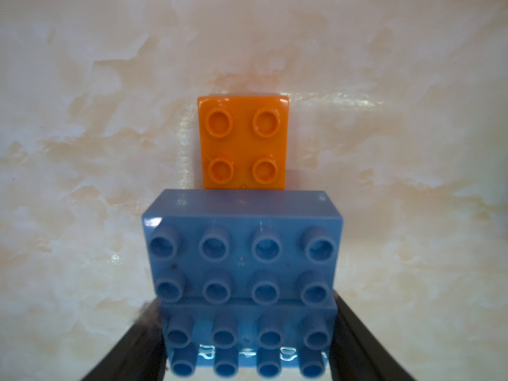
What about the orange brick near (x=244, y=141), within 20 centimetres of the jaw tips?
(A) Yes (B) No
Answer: A
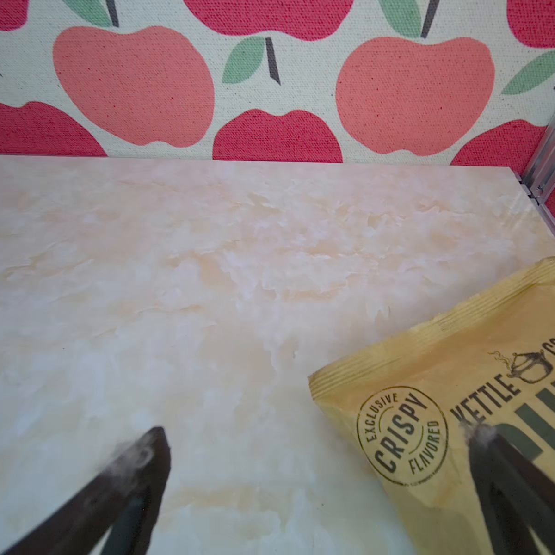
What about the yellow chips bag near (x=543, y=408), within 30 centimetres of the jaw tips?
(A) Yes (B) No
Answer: A
